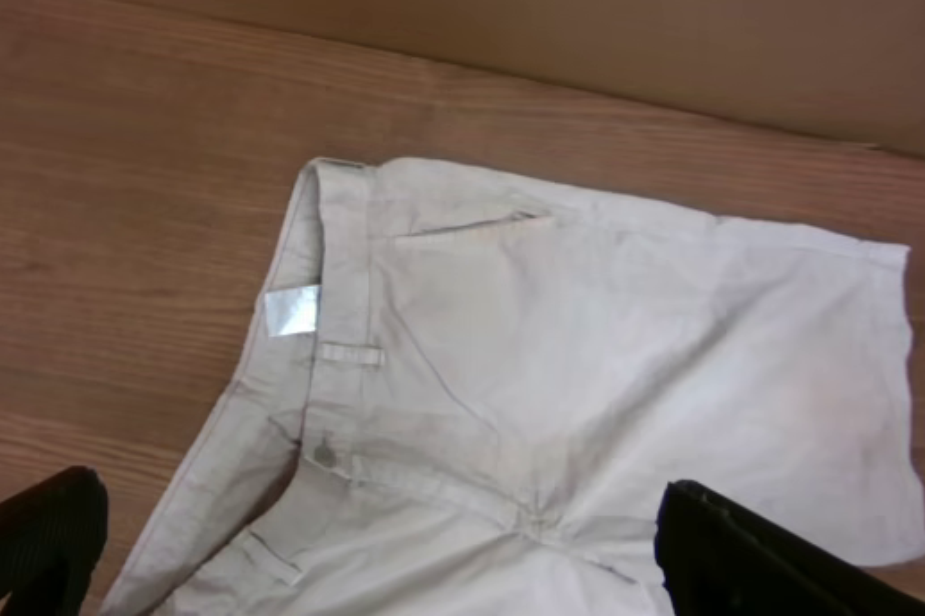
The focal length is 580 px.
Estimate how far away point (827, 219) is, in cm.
51.8
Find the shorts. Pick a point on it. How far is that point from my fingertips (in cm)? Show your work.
Where the fingertips would meet: pixel (379, 501), depth ≈ 9.5 cm
Shorts: pixel (580, 346), depth ≈ 48.2 cm
Forward = object depth - fingertip depth = 48.2 - 9.5 = 38.7 cm
Right of the fingertips ≈ 16.3 cm
Down from the fingertips ≈ 0.9 cm
Distance = √(forward² + right² + down²) = √(38.7² + 16.3² + 0.9²) = 42.0 cm
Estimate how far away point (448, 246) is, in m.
0.494
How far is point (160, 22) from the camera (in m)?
0.526
